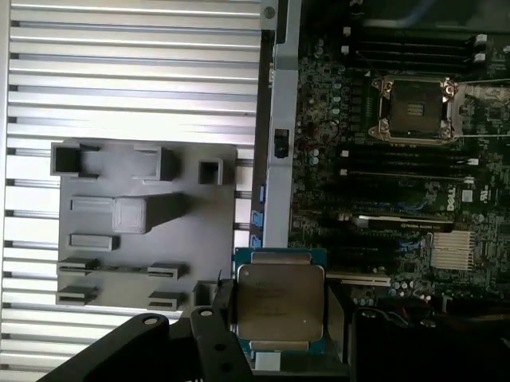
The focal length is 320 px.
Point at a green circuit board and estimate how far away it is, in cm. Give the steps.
Pixel: (351, 174)
Edge pixels: (399, 70), (399, 296)
Apparent span = 296 - 70 = 226 px
True span ≈ 26.0 cm
Depth = focal length × true span / apparent span = 320 × 26.0 / 226 = 36.8 cm
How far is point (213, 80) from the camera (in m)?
0.385
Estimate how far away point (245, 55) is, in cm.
38.3
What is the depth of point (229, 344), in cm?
9.3
